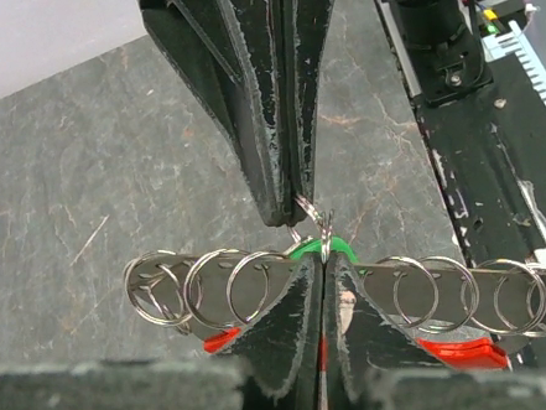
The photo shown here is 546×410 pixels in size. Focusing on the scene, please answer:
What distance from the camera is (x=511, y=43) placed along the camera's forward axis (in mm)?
527

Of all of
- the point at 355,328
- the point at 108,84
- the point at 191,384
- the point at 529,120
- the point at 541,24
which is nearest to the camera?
the point at 191,384

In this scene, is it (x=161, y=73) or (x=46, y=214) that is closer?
(x=46, y=214)

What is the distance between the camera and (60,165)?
0.75 m

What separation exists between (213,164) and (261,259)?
18.86 inches

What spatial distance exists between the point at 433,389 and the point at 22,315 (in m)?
0.66

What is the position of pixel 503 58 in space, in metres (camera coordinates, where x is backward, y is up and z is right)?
(-0.519, 0.149, 0.234)

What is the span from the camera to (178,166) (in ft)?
2.11

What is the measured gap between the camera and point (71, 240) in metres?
0.65

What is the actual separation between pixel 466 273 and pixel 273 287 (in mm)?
53

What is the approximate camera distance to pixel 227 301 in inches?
5.96

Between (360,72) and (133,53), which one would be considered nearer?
(360,72)

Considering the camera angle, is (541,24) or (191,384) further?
(541,24)

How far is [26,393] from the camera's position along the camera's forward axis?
3.5 centimetres

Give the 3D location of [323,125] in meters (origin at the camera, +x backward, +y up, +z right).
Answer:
(-0.579, 0.086, 0.056)

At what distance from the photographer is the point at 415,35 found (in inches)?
21.55

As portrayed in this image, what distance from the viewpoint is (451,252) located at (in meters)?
0.43

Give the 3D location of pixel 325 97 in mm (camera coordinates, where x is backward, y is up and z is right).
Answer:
(-604, 122, 60)

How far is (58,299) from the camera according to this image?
0.60 metres

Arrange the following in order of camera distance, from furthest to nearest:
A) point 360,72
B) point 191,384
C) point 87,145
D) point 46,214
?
point 87,145 → point 46,214 → point 360,72 → point 191,384

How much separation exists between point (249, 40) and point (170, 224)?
486 mm

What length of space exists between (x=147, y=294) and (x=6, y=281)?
0.57m

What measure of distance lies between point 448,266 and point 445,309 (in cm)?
1.2
